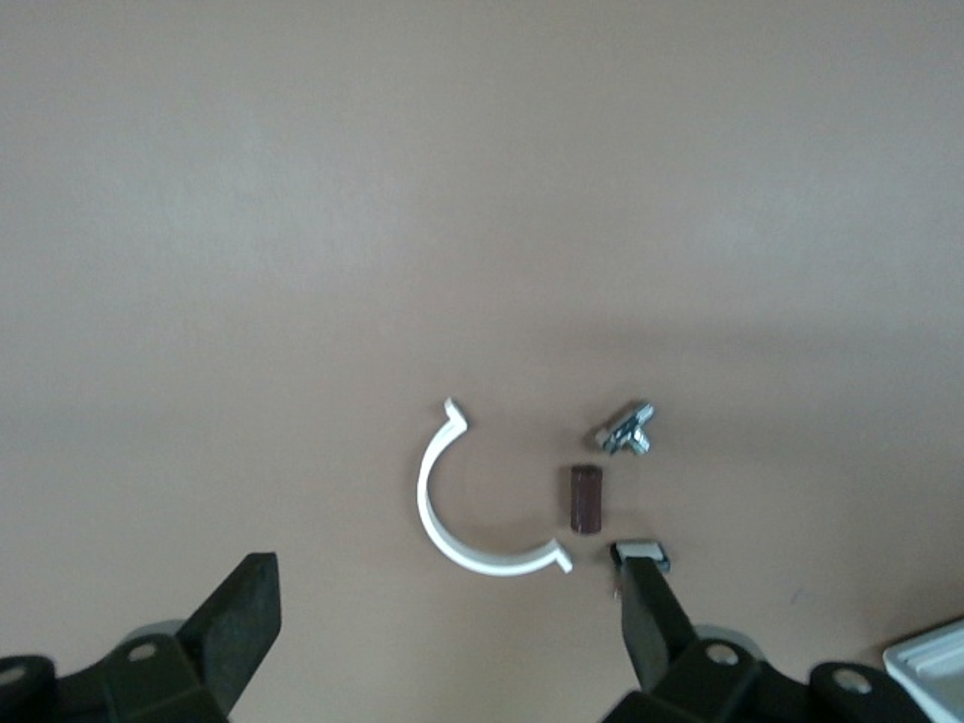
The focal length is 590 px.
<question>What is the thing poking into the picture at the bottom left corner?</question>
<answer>A black gripper finger</answer>
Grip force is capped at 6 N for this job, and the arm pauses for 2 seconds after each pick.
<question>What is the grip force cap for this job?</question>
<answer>6 N</answer>
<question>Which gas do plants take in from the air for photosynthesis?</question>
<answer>Carbon dioxide</answer>
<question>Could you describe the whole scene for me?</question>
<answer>A few small items, including a white curved piece, a dark brown cylinder and a shiny metal part, lie on a plain beige surface. Two black gripper fingers reach in from the bottom, with another small object partly hidden by the right one. The corner of a pale tray-like container shows at the lower right.</answer>
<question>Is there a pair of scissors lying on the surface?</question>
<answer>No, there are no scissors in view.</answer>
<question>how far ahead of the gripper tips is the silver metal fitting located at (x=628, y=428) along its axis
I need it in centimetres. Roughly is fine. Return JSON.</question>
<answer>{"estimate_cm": 38}</answer>
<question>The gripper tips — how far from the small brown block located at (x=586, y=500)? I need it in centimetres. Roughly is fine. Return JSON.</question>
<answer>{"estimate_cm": 40}</answer>
